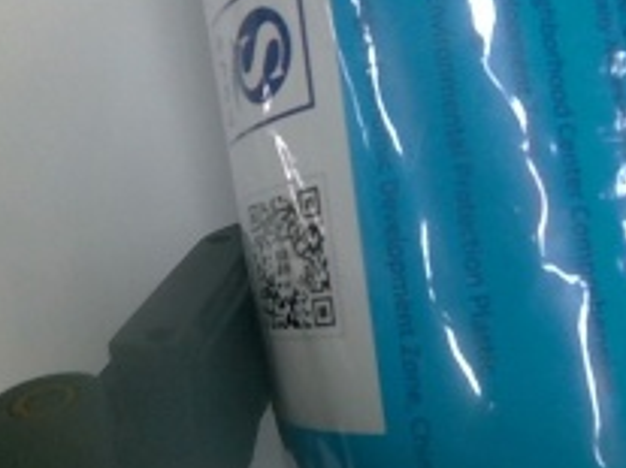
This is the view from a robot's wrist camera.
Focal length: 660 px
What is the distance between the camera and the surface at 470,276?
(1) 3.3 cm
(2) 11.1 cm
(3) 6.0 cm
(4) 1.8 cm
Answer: 3
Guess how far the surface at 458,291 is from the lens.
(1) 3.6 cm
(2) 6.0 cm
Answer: 2
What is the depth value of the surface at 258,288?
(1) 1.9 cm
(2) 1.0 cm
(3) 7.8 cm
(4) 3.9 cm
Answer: 3
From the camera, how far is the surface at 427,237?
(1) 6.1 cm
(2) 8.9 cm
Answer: 1
